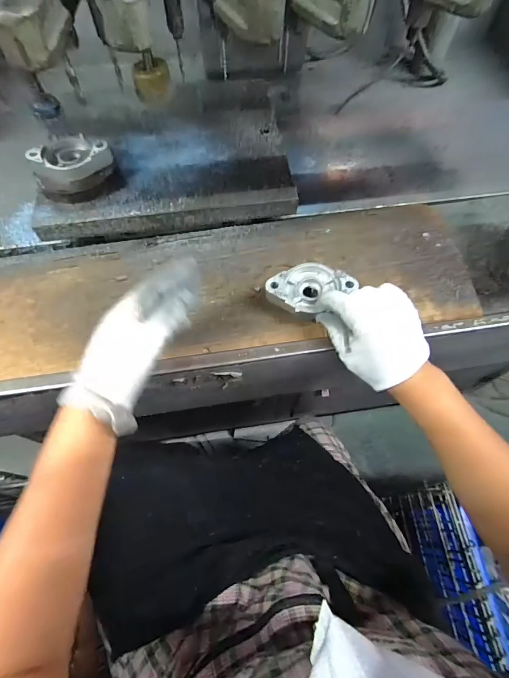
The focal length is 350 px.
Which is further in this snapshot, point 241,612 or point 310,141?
point 310,141

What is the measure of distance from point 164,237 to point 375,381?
0.337 metres

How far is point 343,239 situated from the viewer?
46.8 cm

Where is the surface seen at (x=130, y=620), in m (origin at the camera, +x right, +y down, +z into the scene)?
(-0.168, 0.384, 0.476)

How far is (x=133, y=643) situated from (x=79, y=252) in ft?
1.725

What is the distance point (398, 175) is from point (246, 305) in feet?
1.176

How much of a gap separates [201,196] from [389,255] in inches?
10.21

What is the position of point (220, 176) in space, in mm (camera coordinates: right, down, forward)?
(-47, -226, 485)

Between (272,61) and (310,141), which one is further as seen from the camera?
(272,61)

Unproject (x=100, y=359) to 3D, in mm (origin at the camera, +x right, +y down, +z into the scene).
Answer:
(-124, 17, 282)

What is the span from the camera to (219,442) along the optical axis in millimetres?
1167

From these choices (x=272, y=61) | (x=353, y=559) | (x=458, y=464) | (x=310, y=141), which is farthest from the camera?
(x=272, y=61)

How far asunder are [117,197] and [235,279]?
0.198 metres

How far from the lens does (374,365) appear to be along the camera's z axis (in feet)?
1.146

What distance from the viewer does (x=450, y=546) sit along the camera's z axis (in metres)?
0.692

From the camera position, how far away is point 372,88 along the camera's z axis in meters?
0.915

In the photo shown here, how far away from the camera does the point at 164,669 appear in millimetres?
412

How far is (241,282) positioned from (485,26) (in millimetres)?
1218

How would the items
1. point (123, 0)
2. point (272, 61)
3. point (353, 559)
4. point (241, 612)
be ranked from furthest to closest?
1. point (272, 61)
2. point (353, 559)
3. point (241, 612)
4. point (123, 0)

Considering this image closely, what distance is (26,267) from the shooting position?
46.0cm

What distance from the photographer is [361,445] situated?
128.8cm

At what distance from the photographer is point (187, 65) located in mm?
775

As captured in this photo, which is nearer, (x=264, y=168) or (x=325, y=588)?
(x=325, y=588)
